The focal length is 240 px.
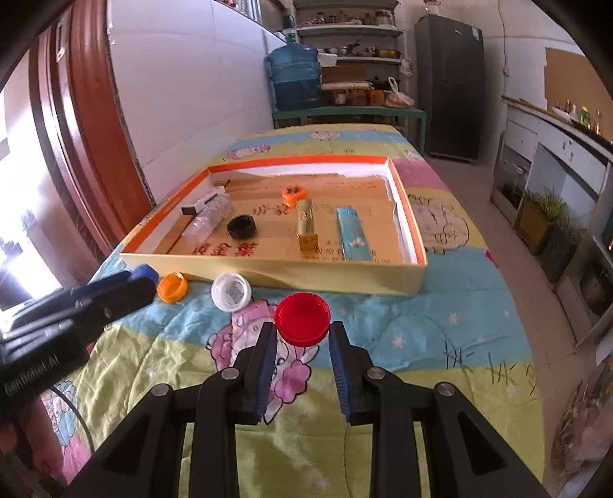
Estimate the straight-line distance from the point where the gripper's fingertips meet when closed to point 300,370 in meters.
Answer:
0.03

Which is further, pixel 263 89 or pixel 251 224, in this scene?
pixel 263 89

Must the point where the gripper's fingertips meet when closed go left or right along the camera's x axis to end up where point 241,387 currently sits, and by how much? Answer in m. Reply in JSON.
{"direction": "left", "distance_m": 0.024}

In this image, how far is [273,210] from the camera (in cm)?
26.9

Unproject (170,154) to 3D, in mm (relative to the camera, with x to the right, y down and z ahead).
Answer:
(-282, -239, 397)

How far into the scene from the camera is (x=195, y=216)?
0.955ft

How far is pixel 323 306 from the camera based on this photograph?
12.7 cm

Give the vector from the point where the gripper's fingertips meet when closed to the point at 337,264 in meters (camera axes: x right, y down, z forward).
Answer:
(0.022, -0.039, 0.029)

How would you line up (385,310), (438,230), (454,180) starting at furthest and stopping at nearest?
(454,180) → (438,230) → (385,310)

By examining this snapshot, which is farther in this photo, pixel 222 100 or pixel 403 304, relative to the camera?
pixel 222 100

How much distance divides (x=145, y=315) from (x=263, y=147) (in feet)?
1.60

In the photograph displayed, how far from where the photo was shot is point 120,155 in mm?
272

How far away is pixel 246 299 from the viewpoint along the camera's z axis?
172 millimetres

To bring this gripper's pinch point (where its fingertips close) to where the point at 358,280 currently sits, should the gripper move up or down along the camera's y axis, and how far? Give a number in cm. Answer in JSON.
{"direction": "up", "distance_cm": 2.7}

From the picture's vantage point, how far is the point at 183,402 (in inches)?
2.58

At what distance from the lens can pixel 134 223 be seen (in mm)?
333

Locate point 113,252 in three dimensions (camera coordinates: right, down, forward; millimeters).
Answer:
(-292, -24, 273)

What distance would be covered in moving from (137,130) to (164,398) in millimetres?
453

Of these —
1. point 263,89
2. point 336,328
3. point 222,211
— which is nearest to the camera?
point 336,328

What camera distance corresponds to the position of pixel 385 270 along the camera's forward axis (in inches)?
6.08

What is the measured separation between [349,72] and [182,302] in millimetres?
1383

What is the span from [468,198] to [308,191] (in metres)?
1.51

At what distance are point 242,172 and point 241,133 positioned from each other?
0.50 metres

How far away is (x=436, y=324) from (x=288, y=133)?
662mm

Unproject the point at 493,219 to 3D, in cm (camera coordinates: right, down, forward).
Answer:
(116.3, -29.9, 107.3)

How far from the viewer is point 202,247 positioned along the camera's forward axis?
0.793 feet

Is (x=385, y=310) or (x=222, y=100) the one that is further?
(x=222, y=100)
